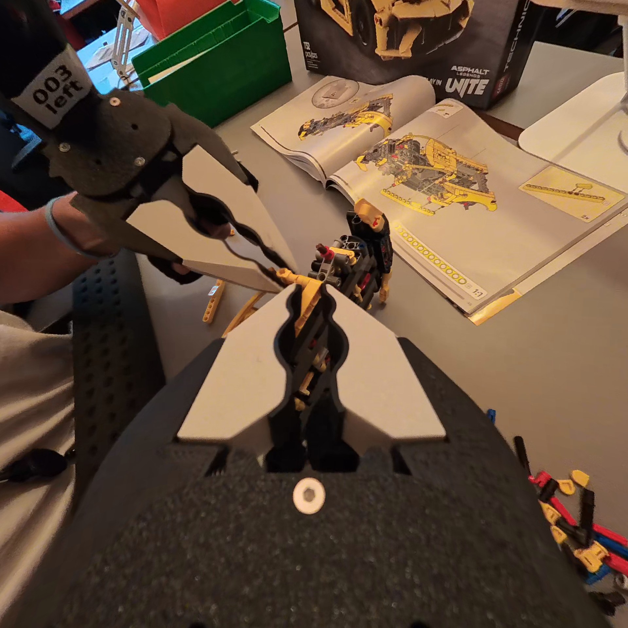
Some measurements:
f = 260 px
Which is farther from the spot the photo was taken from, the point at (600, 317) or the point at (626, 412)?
The point at (600, 317), it's more distant.
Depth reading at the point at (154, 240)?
Roughly 15.4 centimeters from the viewpoint.
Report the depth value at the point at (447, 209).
Its depth is about 29.5 centimeters.
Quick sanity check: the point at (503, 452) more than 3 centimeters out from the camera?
yes
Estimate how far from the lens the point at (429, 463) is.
Approximately 5.8 centimeters.
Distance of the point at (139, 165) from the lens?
Around 15.6 centimeters.
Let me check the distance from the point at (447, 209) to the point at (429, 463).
Close to 30.6 centimeters.
